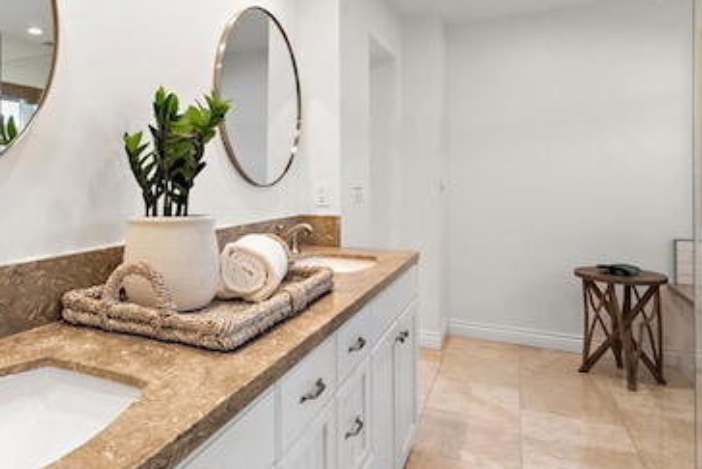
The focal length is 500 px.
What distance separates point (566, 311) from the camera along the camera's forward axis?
3.84 metres

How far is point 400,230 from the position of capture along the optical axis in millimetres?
3712

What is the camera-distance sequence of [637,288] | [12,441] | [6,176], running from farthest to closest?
1. [637,288]
2. [6,176]
3. [12,441]

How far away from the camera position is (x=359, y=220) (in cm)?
269

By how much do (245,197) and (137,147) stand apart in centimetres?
74

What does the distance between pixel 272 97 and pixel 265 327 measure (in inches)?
49.2

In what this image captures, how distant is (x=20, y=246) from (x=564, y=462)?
2.31 metres

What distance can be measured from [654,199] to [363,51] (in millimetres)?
2184

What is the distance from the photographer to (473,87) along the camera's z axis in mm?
3840

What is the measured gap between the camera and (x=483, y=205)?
393 centimetres

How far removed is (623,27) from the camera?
3520 mm

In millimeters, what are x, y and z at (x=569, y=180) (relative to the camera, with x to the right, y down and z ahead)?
(1431, -394, 3744)

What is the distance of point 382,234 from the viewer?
363 centimetres

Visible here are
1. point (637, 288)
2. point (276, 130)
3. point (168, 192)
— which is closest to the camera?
point (168, 192)

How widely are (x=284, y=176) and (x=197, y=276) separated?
3.69 ft

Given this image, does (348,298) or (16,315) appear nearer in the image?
(16,315)

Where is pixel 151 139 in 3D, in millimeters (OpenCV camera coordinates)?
(-565, -266, 1307)

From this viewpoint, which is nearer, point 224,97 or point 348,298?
point 348,298

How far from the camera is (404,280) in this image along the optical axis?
2007 millimetres

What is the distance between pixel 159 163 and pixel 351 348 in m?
0.69

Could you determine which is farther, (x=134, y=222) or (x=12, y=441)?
(x=134, y=222)

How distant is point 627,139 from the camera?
142 inches

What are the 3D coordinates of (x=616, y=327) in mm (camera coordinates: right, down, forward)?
(1488, 515, 3353)
